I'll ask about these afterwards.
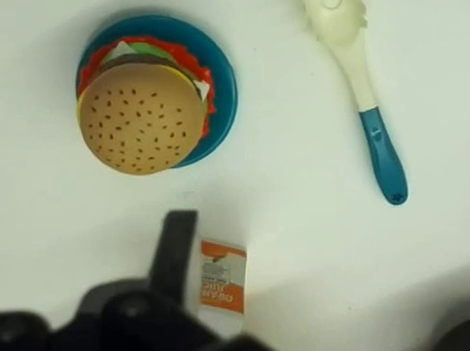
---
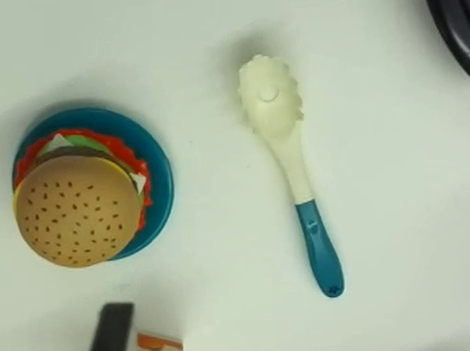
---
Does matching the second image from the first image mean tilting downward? no
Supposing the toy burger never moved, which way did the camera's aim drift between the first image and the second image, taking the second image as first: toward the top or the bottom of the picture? the bottom
